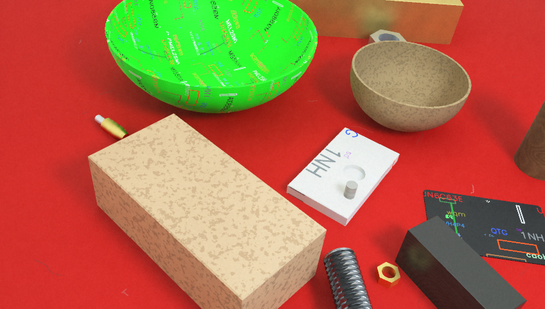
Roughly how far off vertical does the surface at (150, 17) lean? about 31°
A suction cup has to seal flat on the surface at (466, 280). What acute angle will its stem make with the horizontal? about 90°
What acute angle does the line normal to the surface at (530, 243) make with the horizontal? about 90°
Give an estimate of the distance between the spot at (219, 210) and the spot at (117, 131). about 13.4 centimetres
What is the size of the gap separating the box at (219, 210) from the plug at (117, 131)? about 3.8 centimetres
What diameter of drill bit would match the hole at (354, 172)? about 1.7 centimetres
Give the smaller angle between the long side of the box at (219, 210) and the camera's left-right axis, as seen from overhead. about 44°
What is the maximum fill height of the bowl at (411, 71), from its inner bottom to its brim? about 3.7 centimetres
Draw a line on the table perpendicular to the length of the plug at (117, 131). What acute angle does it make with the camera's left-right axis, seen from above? about 56°
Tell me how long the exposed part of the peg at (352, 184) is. about 1.0 centimetres
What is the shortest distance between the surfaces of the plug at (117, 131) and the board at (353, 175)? about 12.4 centimetres
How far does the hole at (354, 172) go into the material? about 0.4 centimetres
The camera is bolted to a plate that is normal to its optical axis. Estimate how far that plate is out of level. about 48°
